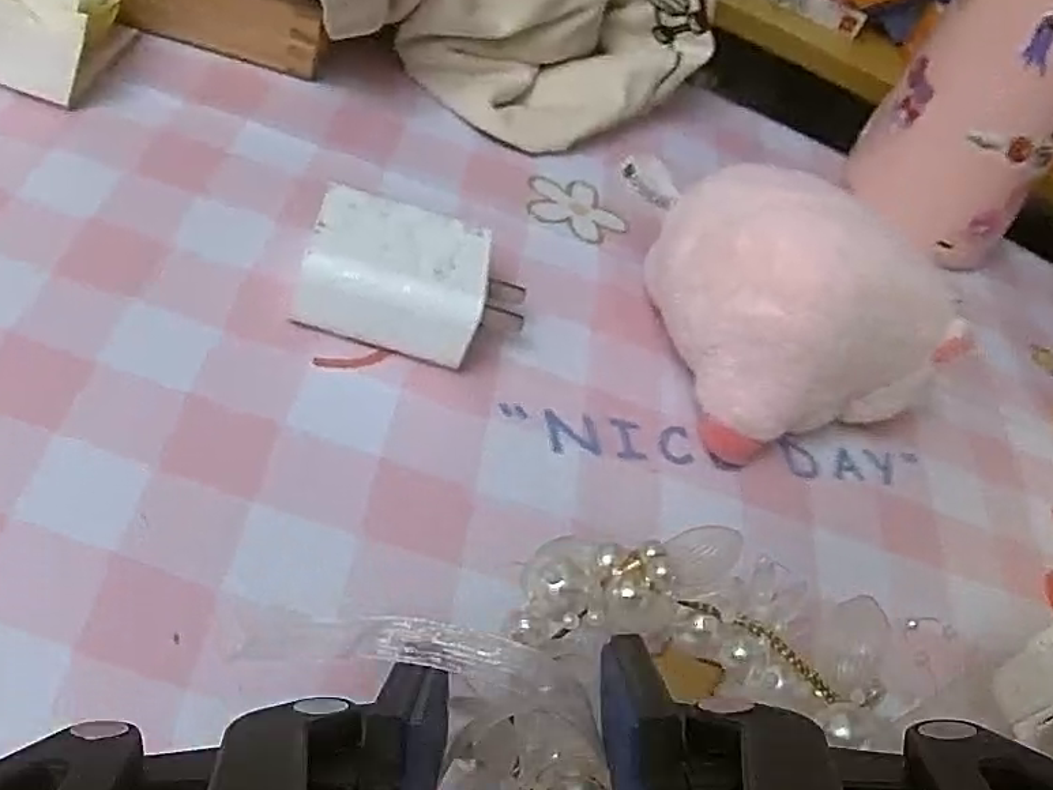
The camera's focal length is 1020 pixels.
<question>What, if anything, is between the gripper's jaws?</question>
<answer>Part of a clear, shiny item lies between the jaws, next to pearl-like beads, though it isn't clear whether it is being gripped.</answer>
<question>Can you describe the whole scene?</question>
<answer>A table with a pink and white checked covering holds a white plug-in charger, a pink plush toy and a beaded accessory with pearls and clear petals. A beige cloth item, a wooden object and a pink cylinder with colourful designs sit toward the back. The dark jaws of a gripper are visible at the bottom edge.</answer>
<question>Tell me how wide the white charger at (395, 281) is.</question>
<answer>1.7 in</answer>
